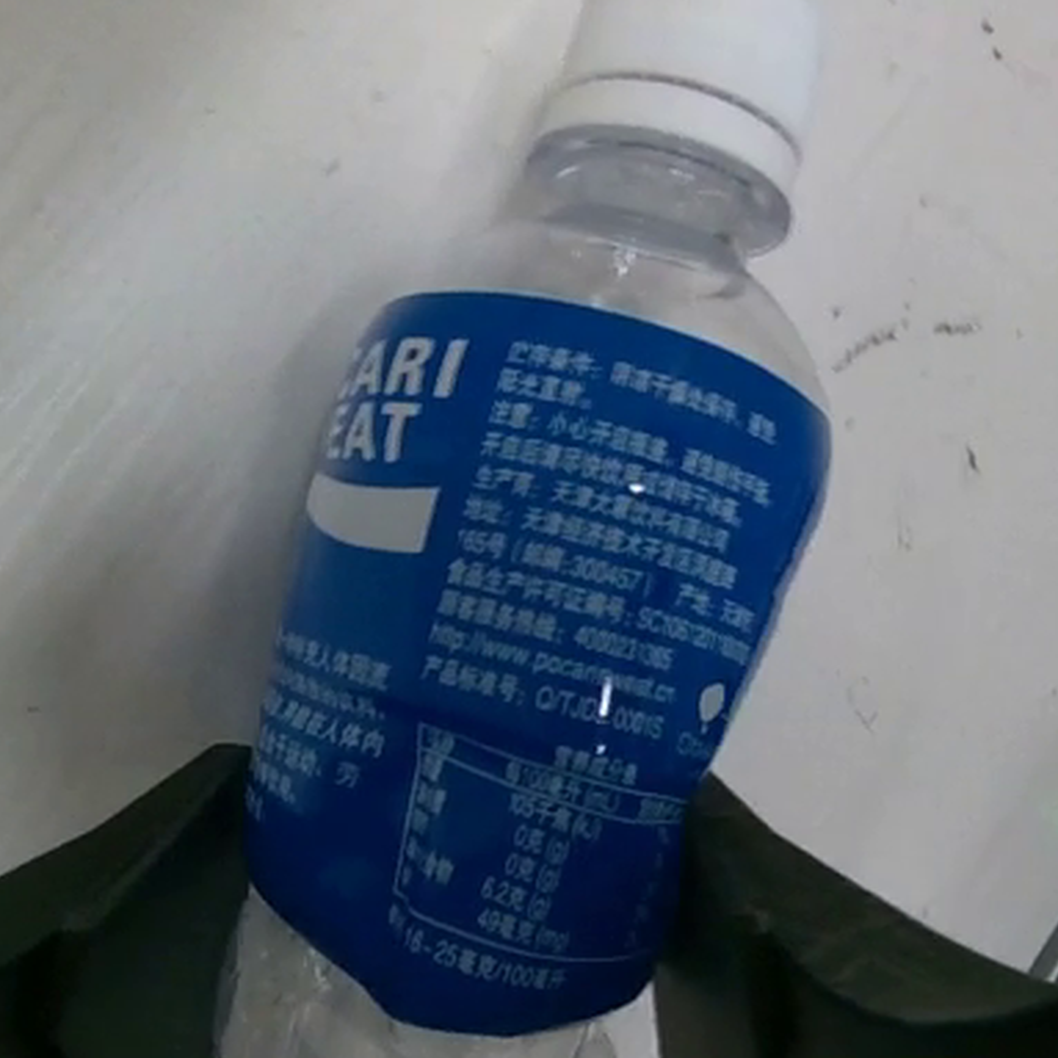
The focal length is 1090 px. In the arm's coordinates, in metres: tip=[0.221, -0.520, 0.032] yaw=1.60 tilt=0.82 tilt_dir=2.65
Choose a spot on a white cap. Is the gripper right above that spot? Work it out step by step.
White cap: at (703, 56)
Where the gripper would land: (443, 767)
Error right in the image: about 0.017 m
Error up in the image: about 0.085 m
Image right, in the arm's axes = (cos(yaw), sin(yaw)) = (cos(1.60), sin(1.60)) = (-0.029, 1.000)
Image up, in the arm's axes = (-sin(yaw), cos(yaw)) = (-1.000, -0.029)
Move = error right * image right + error up * image up = 0.017 * (-0.029, 1.000) + 0.085 * (-1.000, -0.029) = (-0.085, 0.015) m
Target = tip + move = (0.221, -0.520) + (-0.085, 0.015) = (0.136, -0.505) m
Distance to move = sqrt((-0.085)^2 + 0.015^2) = 0.086 m
Lined up (within 0.02 m)? 0.086 >= 0.02, so no
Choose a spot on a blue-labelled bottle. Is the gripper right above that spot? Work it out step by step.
Blue-labelled bottle: at (567, 495)
Where the gripper would land: (443, 767)
Error right in the image: about -0.006 m (as if seen from straight overhead; perspective puts the point's pixel right of the landing spot)
Error up in the image: about 0.040 m
Image right, in the arm's axes = (cos(yaw), sin(yaw)) = (cos(1.60), sin(1.60)) = (-0.029, 1.000)
Image up, in the arm's axes = (-sin(yaw), cos(yaw)) = (-1.000, -0.029)
Move = error right * image right + error up * image up = -0.006 * (-0.029, 1.000) + 0.040 * (-1.000, -0.029) = (-0.040, -0.007) m
Target = tip + move = (0.221, -0.520) + (-0.040, -0.007) = (0.181, -0.527) m
Distance to move = sqrt((-0.040)^2 + (-0.007)^2) = 0.041 m
Lined up (within 0.02 m)? 0.041 >= 0.02, so no
